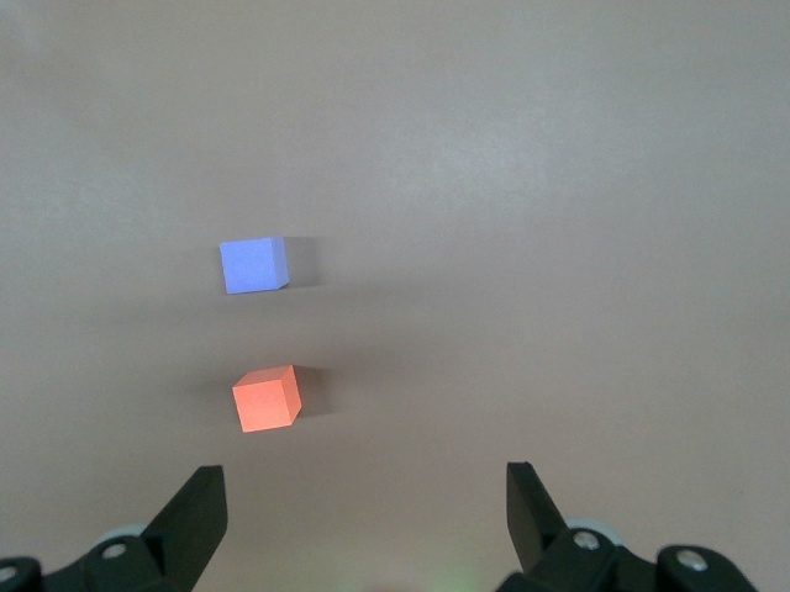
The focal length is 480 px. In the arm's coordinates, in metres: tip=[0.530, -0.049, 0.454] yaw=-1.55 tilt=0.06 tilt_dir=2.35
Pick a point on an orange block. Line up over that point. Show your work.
Orange block: at (267, 397)
Where the gripper would land: (401, 288)
Offset right in the picture ≈ -0.163 m
Offset up in the picture ≈ -0.124 m
Picture right, in the arm's axes = (cos(yaw), sin(yaw)) = (cos(-1.55), sin(-1.55)) = (0.021, -1.000)
Picture up, in the arm's axes = (-sin(yaw), cos(yaw)) = (1.000, 0.021)
Move = offset right * picture right + offset up * picture up = -0.163 * (0.021, -1.000) + (-0.124) * (1.000, 0.021) = (-0.127, 0.160) m
Goal = tip + move = (0.530, -0.049) + (-0.127, 0.160) = (0.403, 0.111) m
Distance to move = sqrt((-0.127)^2 + 0.160^2) = 0.204 m
Lined up already (within 0.02 m)? 0.204 >= 0.02, so no
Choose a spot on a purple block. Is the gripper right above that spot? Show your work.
Purple block: at (252, 264)
Where the gripper would land: (401, 288)
Offset right in the picture ≈ -0.168 m
Offset up in the picture ≈ 0.039 m
Picture right, in the arm's axes = (cos(yaw), sin(yaw)) = (cos(-1.55), sin(-1.55)) = (0.021, -1.000)
Picture up, in the arm's axes = (-sin(yaw), cos(yaw)) = (1.000, 0.021)
Move = offset right * picture right + offset up * picture up = -0.168 * (0.021, -1.000) + 0.039 * (1.000, 0.021) = (0.035, 0.169) m
Goal = tip + move = (0.530, -0.049) + (0.035, 0.169) = (0.565, 0.120) m
Distance to move = sqrt(0.035^2 + 0.169^2) = 0.173 m
Lined up (within 0.02 m)? 0.173 >= 0.02, so no
